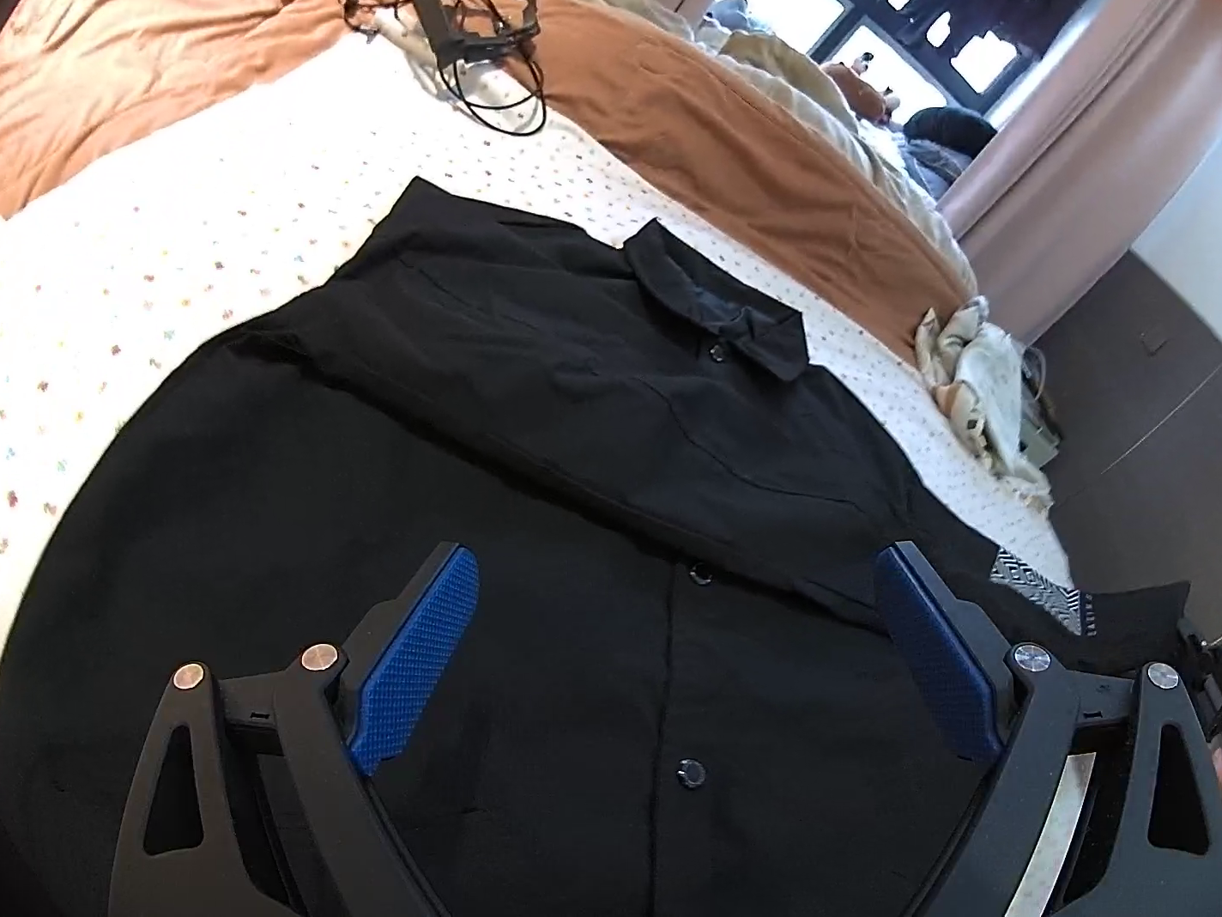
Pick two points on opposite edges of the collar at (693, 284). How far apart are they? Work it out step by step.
True size ~ 18.5 cm
Opposite edges: (626, 241), (807, 358)
Apparent size = sqrt((807 - 626)**2 + (358 - 241)**2) = 216 px
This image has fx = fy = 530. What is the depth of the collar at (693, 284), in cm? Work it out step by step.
Distance from the camera = focal length * true size / apparent size = 530 * 18.5 / 216 = 45.4 cm
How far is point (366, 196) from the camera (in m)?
0.293
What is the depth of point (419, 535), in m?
0.176
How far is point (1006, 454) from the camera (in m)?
0.673
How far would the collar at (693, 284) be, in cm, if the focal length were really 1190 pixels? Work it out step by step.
Distance from the camera = focal length * true size / apparent size = 1190 * 18.5 / 216 = 101.9 cm
